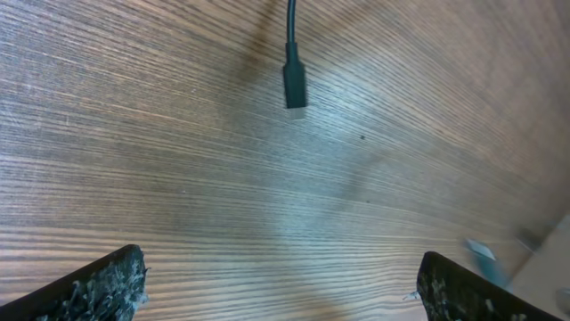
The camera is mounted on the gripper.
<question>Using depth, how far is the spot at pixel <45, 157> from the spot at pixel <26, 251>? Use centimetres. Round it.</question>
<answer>6</answer>
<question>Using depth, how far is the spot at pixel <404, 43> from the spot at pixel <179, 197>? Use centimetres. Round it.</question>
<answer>19</answer>
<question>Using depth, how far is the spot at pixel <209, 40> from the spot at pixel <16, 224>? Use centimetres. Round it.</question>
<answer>13</answer>
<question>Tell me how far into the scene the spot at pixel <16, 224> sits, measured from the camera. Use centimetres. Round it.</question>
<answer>14</answer>
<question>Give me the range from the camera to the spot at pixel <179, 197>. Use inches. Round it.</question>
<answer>7</answer>
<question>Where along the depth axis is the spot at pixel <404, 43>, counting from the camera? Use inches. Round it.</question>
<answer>8</answer>
